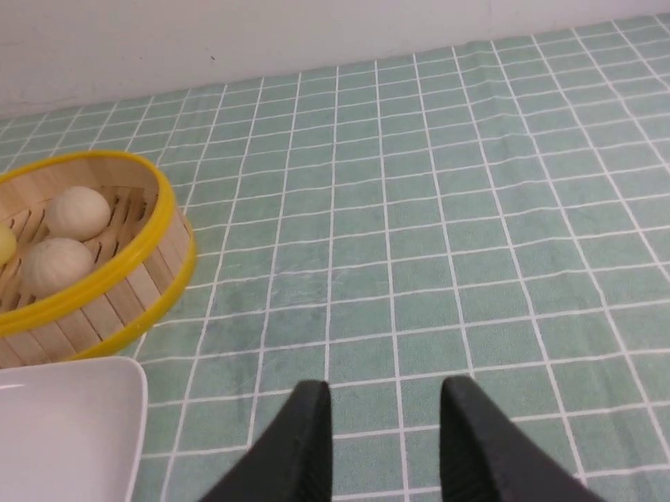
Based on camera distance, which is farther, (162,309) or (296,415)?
(162,309)

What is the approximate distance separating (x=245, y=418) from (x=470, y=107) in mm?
412

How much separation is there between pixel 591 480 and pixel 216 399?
23.8 centimetres

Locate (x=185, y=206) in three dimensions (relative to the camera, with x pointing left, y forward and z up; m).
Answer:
(0.144, 0.621, 0.043)

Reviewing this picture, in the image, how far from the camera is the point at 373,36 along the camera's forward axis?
0.786 metres

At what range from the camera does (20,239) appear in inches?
22.68

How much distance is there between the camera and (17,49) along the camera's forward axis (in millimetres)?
820

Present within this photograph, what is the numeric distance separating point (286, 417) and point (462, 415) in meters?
0.028

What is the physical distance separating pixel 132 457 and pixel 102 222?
237 mm

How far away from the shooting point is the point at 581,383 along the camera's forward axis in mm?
380

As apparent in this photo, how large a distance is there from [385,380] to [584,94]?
398 mm

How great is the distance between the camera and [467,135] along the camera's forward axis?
622 millimetres

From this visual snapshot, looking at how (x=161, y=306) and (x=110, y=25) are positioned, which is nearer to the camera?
(x=161, y=306)

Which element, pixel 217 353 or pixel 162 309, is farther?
pixel 162 309

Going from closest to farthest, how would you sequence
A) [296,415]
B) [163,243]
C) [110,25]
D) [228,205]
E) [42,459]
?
[296,415] < [42,459] < [163,243] < [228,205] < [110,25]

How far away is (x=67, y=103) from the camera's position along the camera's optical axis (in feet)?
2.850

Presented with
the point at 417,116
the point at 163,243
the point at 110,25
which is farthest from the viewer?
the point at 110,25

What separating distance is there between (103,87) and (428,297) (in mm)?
592

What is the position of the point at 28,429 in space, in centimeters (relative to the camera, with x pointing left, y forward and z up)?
(20.7, 43.5, -12.1)

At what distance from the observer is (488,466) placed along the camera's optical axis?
83mm

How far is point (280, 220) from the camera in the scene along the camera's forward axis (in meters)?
0.573

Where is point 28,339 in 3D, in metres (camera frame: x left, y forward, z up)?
(0.214, 0.452, -0.062)

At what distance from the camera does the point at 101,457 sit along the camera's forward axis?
1.330 ft
